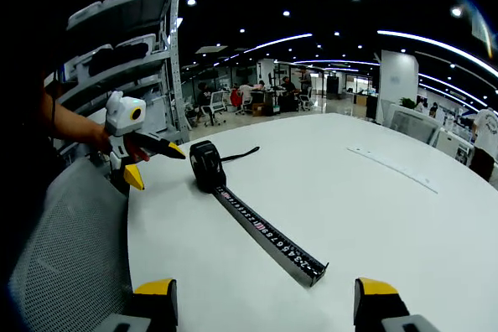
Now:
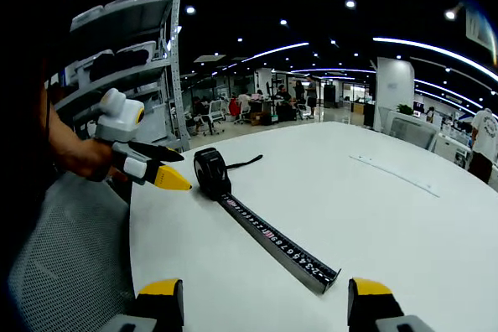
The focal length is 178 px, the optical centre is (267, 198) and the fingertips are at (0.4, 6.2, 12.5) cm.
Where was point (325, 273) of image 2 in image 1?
[313, 266]
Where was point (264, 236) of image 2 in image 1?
[255, 229]
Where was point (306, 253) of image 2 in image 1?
[295, 246]
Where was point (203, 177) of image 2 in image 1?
[198, 169]
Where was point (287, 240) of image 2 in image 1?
[278, 232]
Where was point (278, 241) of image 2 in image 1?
[269, 234]
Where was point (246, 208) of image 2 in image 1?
[239, 200]
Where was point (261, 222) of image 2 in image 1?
[253, 214]
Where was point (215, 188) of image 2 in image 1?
[210, 180]
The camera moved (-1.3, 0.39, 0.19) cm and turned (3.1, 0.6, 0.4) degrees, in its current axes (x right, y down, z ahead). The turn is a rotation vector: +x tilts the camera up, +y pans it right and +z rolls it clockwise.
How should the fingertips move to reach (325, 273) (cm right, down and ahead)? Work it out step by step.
Match in image 1: (313, 266)
Lens distortion: too large to triangulate
Depth by eye: about 16.7 cm
Right of the camera: about 6.1 cm
Down from the camera: about 7.9 cm
From the fingertips = (right, down, depth) - fingertips = (6.1, 7.9, 16.7) - (0.4, 6.2, 12.5) = (5.7, 1.7, 4.2) cm
Is that point where the fingertips would close? no
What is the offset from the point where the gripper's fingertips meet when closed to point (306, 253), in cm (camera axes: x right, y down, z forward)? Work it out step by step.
Match in image 1: (295, 246)
Lens distortion: too large to triangulate
Depth by eye: about 19.4 cm
Right of the camera: about 4.5 cm
Down from the camera: about 6.4 cm
From the fingertips = (right, down, depth) - fingertips = (4.5, 6.4, 19.4) - (0.4, 6.2, 12.5) = (4.1, 0.2, 6.9) cm
Is that point where the fingertips would close? no
